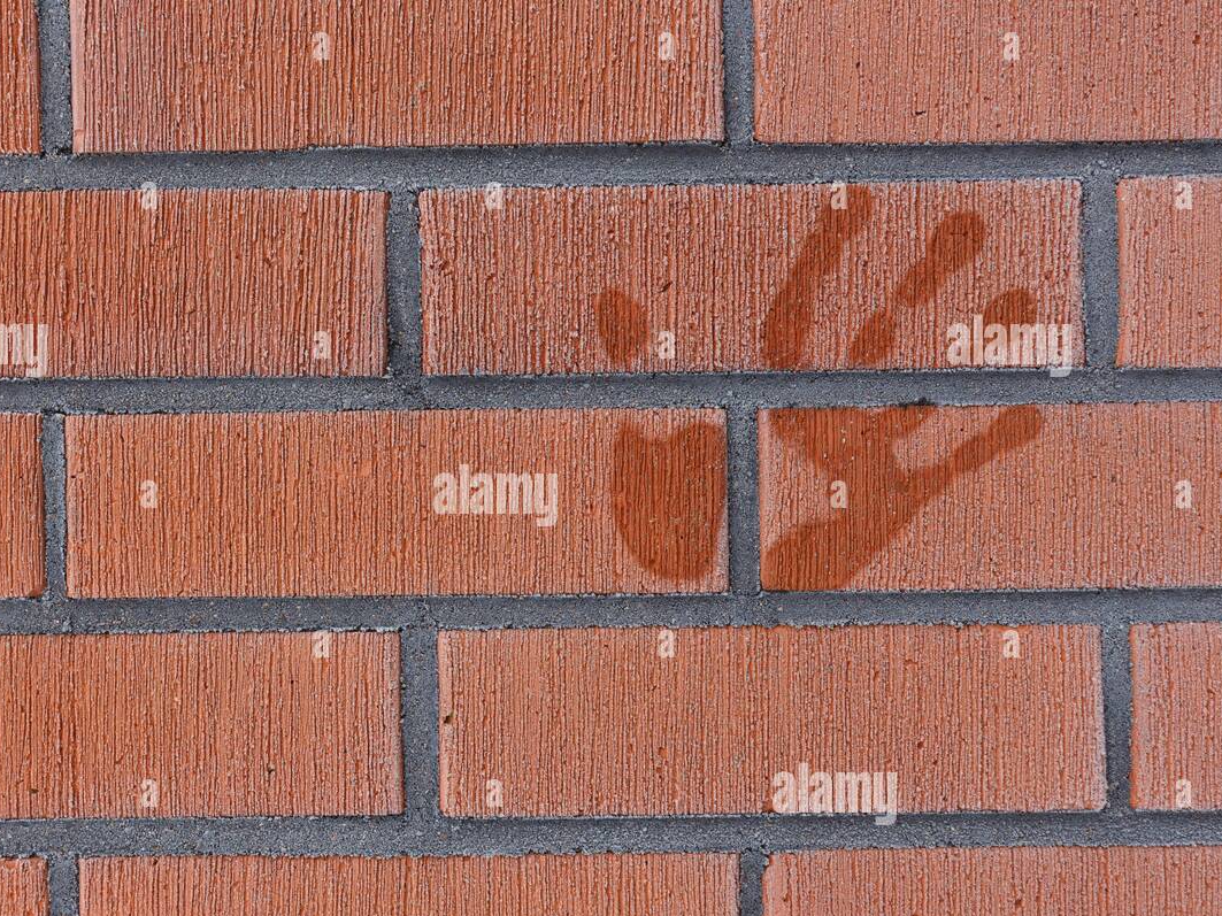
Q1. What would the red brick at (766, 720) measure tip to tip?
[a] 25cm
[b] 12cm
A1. [a] 25cm

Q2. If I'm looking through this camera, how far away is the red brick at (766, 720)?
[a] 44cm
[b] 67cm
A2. [a] 44cm

